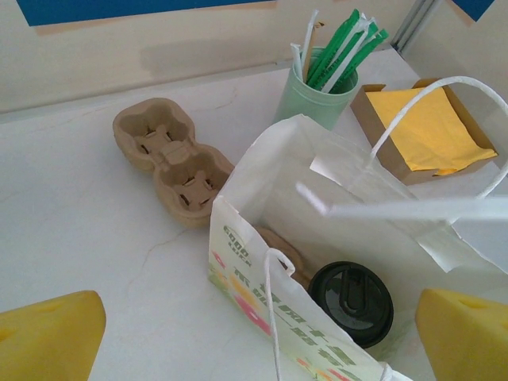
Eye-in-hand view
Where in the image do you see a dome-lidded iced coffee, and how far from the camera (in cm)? can't see any dome-lidded iced coffee
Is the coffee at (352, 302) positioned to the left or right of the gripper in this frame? right
